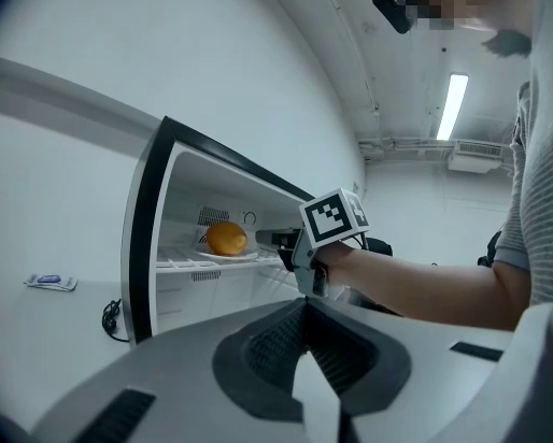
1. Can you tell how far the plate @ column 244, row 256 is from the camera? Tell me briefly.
Roughly 0.346 meters from the viewpoint.
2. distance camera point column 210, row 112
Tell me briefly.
0.757 meters or so.
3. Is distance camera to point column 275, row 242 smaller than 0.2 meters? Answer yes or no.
No
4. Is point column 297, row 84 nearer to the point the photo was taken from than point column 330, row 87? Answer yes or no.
Yes
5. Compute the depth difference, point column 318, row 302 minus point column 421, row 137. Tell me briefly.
About -1.870 meters.
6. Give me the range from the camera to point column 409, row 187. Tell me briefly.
Around 2.615 meters.
